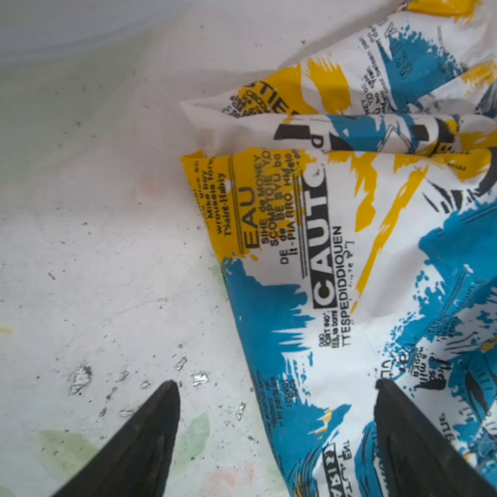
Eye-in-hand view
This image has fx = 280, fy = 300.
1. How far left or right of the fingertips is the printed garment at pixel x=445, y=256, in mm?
Best guess: 80 mm right.
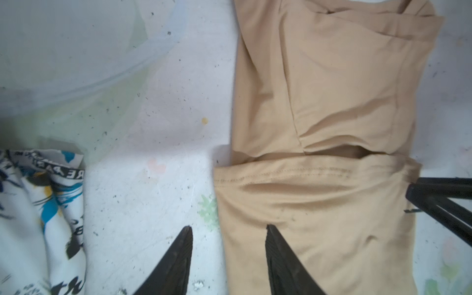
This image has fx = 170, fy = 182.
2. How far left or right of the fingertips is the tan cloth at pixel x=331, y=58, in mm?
Best guess: 113 mm right.
